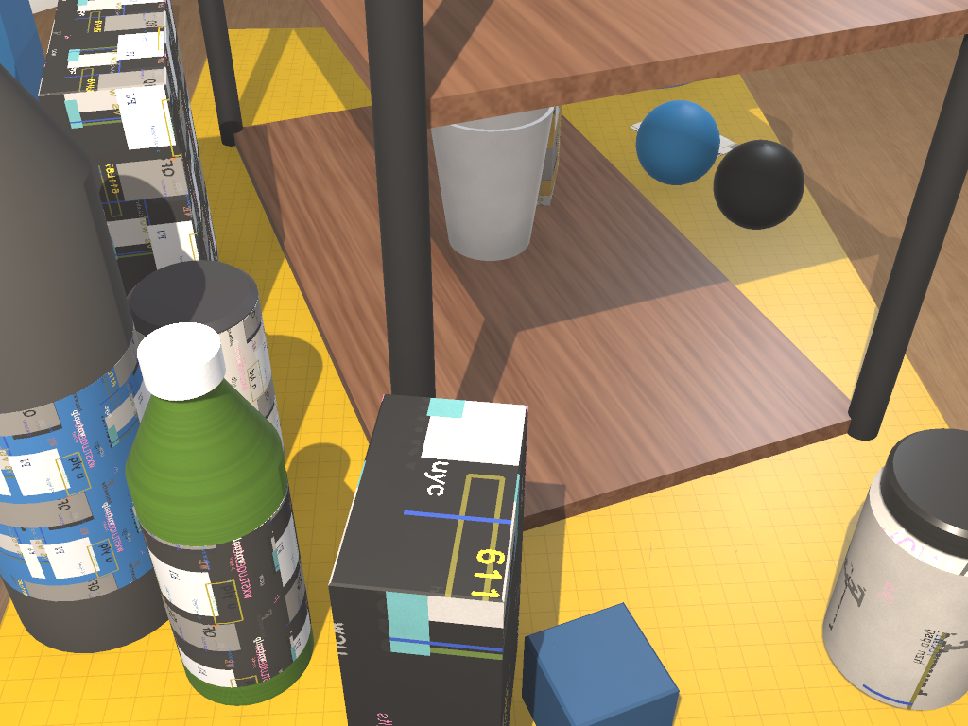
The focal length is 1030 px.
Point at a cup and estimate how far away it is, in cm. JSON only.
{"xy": [492, 181], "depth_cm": 68.7}
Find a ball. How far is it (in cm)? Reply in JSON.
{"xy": [758, 184], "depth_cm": 74.7}
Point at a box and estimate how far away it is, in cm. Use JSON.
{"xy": [433, 565], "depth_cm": 34.1}
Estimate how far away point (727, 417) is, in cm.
61.1
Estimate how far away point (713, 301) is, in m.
0.701
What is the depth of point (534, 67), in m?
0.402
